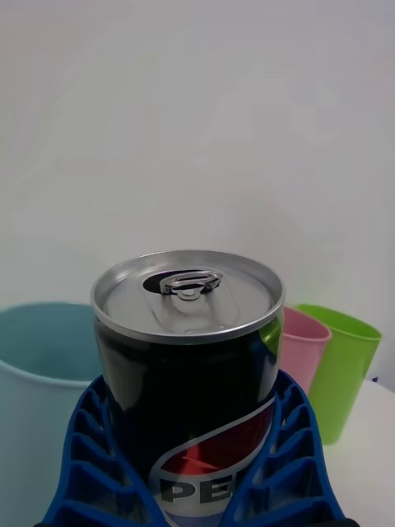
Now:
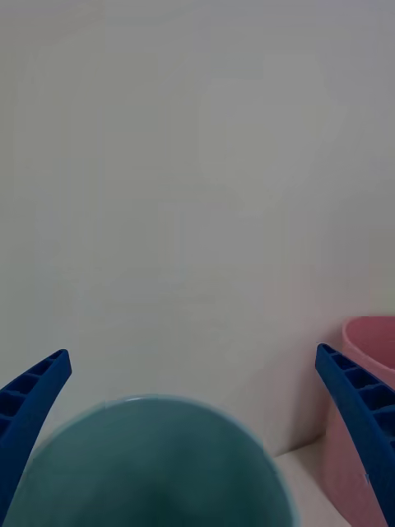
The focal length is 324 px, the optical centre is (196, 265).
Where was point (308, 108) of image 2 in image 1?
[227, 141]
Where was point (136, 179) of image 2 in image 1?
[101, 163]
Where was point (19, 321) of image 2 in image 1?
out of view
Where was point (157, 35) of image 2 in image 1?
[131, 75]
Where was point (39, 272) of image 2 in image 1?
[20, 212]
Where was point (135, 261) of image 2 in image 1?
[91, 220]
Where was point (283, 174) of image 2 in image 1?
[205, 182]
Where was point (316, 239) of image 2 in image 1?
[225, 234]
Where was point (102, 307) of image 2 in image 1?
[61, 248]
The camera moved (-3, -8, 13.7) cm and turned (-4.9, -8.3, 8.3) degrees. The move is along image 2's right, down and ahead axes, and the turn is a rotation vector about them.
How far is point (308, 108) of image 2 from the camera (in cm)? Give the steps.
Same point in image 1: (227, 141)
Lens distortion: small
Without the rotation = (227, 141) rotated by (4.9, 8.3, -8.3) degrees = (256, 98)
Disparity in x = 256 − 308 = -52 px
Pixels from centre = 256 − 196 = 60 px
Depth = (focal length × move right − pixels from centre × move ahead) / disparity = (324 × (-3) − 60 × 13.7) / (-52) = (-972 − 822) / (-52) = -1794 / (-52) = 34.5 cm
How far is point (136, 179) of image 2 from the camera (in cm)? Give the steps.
Same point in image 1: (101, 163)
Lens distortion: small
Without the rotation = (101, 163) rotated by (4.9, 8.3, -8.3) degrees = (133, 147)
Disparity in y = 147 − 179 = -32 px
Pixels from centre = 147 − 265 = -118 px
Depth = (focal length × move down − pixels from centre × move ahead) / disparity = (324 × (-8) − (-118) × 13.7) / (-32) = (-2592 − (-1616.6)) / (-32) = -975.4 / (-32) = 30.5 cm
